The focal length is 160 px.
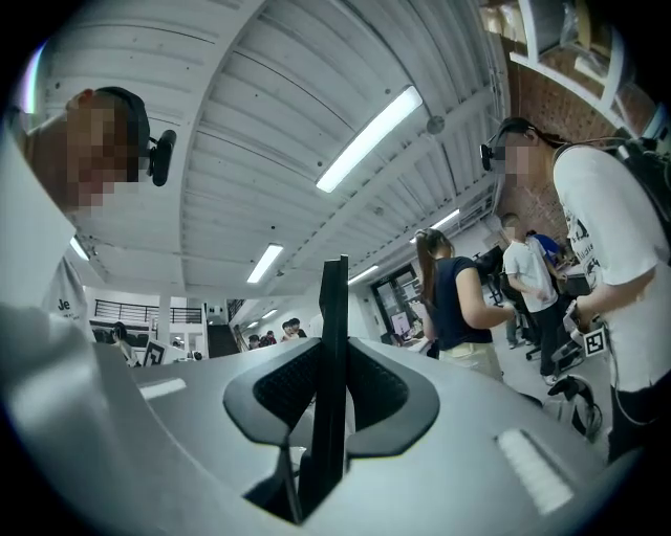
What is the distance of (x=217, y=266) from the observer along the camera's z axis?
8.920 feet

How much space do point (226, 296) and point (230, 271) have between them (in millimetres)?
927

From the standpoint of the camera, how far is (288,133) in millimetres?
1228

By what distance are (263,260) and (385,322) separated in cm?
383.6

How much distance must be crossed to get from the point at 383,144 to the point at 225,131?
1.630 m

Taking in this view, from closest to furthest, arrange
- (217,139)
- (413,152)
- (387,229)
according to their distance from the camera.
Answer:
1. (217,139)
2. (413,152)
3. (387,229)

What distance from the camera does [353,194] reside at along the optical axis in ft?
7.096

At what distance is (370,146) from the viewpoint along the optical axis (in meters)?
1.174

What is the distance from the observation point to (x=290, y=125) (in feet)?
3.817

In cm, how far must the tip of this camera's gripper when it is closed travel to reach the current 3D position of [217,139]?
181.0

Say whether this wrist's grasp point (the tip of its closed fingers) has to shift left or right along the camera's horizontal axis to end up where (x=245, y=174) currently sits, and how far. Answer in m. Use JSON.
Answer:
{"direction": "left", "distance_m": 0.932}

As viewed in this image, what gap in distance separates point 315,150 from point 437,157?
5.840ft

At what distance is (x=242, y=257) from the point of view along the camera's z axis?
2709mm

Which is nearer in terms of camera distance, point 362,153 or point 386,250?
point 362,153

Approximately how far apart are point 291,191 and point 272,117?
874 millimetres

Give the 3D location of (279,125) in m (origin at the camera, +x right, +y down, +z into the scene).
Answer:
(-0.491, -1.226, 1.132)

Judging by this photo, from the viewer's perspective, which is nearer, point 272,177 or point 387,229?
point 272,177

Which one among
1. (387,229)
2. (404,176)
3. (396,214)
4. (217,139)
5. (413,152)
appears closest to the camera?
(217,139)

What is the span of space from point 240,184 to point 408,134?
2.016 metres

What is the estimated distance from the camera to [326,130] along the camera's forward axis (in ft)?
4.244

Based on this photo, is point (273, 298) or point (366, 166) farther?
point (273, 298)

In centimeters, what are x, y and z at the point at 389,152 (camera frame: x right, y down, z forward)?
(67.5, -132.7, 166.2)

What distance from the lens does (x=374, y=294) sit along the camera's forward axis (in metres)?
4.846

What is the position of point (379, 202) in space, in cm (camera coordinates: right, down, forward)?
(73.1, -95.4, 245.3)

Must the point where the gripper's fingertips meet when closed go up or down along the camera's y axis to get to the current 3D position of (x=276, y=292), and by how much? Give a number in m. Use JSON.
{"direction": "down", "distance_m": 0.835}

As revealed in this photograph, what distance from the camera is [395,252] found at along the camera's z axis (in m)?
4.288

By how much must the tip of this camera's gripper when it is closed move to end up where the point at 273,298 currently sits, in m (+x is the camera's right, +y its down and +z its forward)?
(-1.724, 1.024, 4.193)
